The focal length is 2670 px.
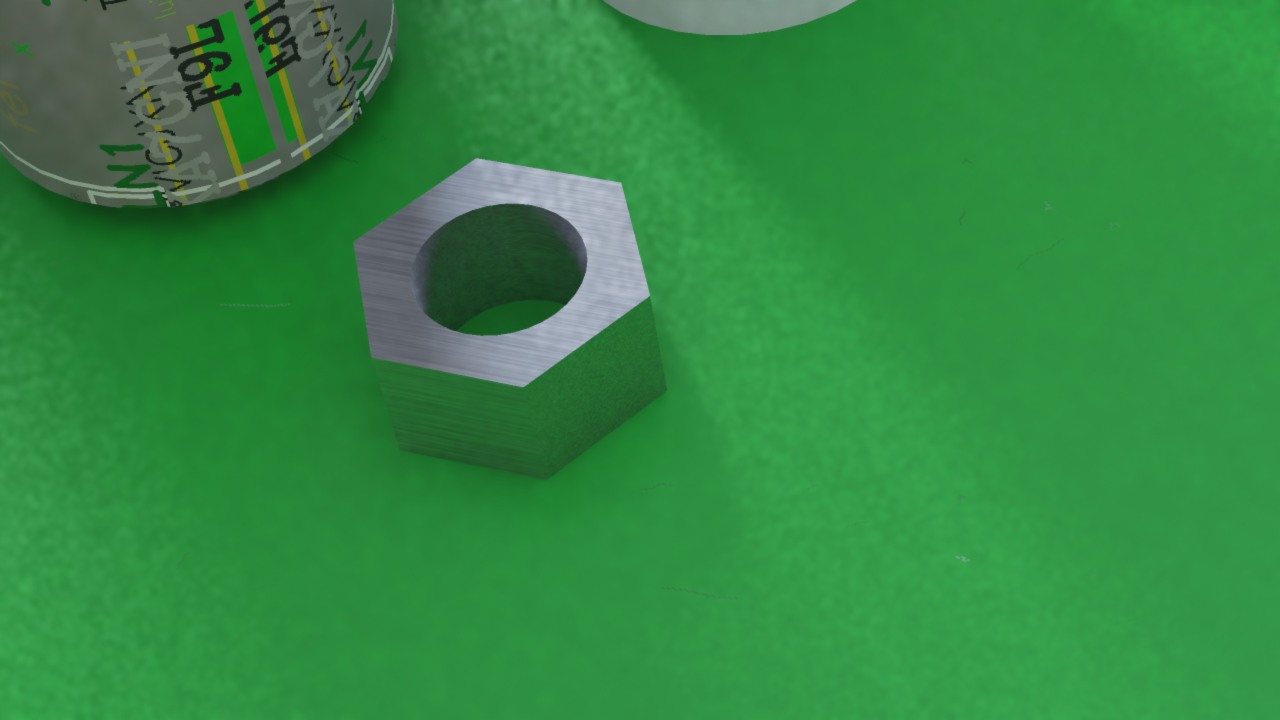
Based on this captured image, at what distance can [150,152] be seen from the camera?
1.298 ft

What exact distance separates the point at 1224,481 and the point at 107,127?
16.8 centimetres

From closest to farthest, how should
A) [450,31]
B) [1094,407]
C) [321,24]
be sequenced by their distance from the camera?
[1094,407] → [321,24] → [450,31]

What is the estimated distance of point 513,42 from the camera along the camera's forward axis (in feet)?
1.40

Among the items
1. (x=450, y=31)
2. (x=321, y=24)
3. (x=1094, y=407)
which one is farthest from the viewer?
(x=450, y=31)

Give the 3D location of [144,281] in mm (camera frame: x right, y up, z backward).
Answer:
(-75, 12, -403)

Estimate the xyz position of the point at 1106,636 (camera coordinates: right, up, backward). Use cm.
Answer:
(5.9, -3.5, -34.1)

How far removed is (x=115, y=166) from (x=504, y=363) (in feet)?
0.26

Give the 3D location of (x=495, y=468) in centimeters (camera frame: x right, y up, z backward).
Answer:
(-2.0, -1.5, -37.0)

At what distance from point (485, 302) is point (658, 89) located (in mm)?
50

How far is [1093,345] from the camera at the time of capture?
1.221 ft

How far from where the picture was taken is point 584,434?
0.37m

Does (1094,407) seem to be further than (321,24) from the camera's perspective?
No

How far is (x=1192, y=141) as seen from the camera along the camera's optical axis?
39.5 centimetres

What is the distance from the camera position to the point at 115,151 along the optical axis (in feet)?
1.30

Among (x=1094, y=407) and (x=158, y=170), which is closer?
(x=1094, y=407)

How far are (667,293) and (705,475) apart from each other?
1.36 inches

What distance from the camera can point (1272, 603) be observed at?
1.118 feet

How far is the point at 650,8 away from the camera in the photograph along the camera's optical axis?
0.42 m

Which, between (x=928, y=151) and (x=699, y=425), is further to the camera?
(x=928, y=151)

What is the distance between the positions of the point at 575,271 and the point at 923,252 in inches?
2.00

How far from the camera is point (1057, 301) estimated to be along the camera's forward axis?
378mm

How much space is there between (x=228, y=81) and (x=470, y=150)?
42 millimetres
